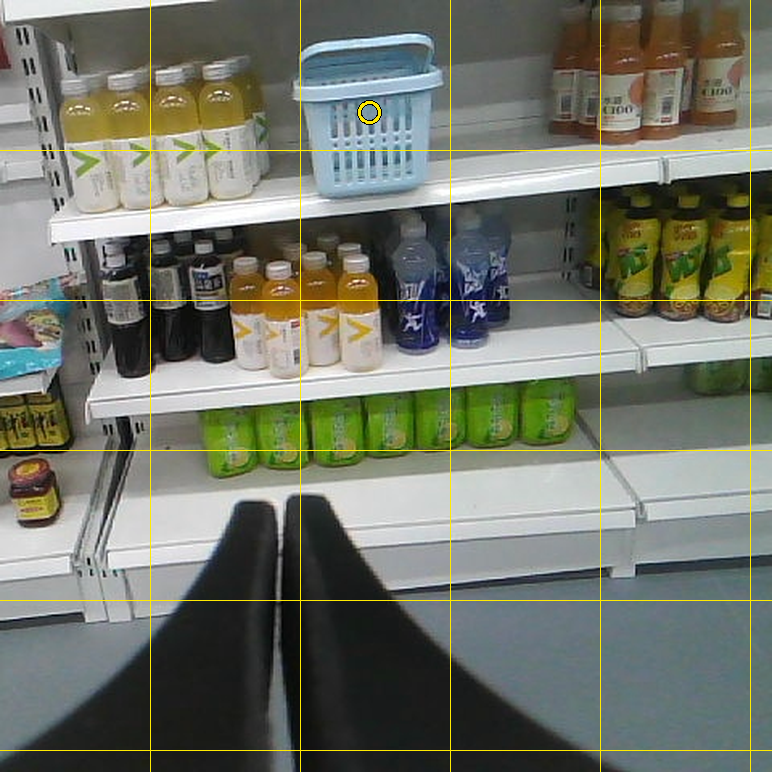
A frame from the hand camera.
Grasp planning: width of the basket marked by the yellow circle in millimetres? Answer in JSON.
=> {"estimate_mm": 169}
